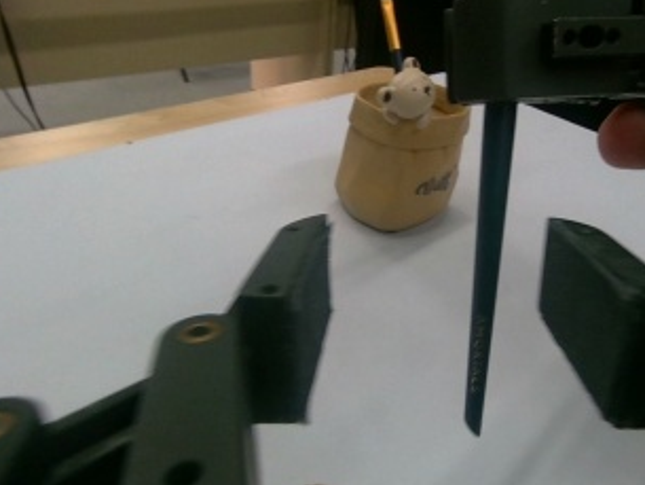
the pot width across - 7.4 cm
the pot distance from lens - 27.2 cm
